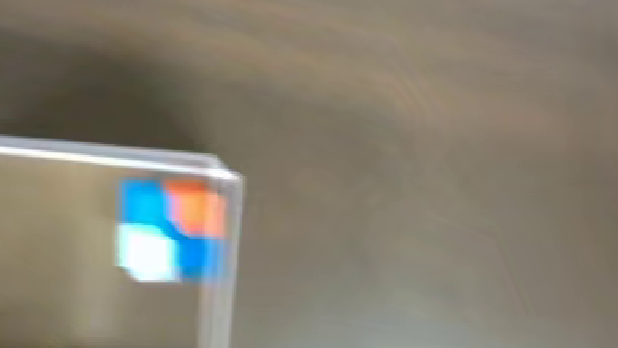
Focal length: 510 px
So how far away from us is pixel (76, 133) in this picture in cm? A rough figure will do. 33 cm.
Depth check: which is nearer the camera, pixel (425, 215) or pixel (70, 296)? Pixel (70, 296).
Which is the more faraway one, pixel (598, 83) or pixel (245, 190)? Pixel (598, 83).
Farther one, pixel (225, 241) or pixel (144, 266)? Pixel (225, 241).
